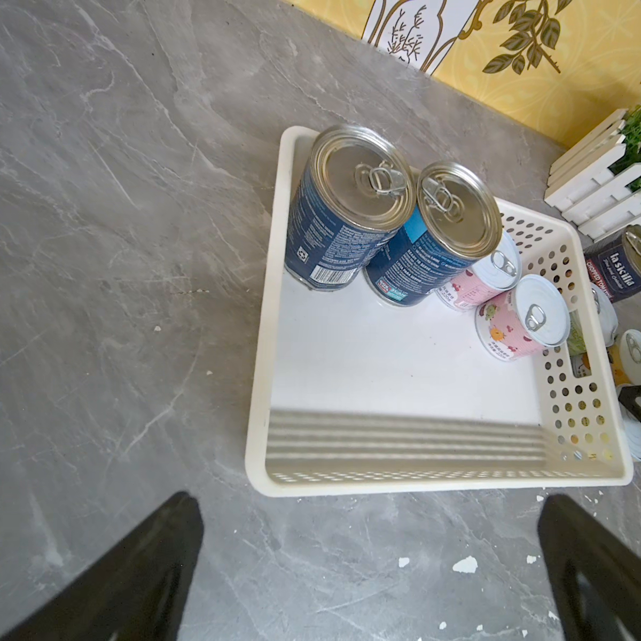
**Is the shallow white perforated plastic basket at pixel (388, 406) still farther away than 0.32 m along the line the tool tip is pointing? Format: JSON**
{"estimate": false}

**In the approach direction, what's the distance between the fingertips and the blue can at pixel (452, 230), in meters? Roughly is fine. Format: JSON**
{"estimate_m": 0.22}

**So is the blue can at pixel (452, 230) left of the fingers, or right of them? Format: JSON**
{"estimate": "right"}

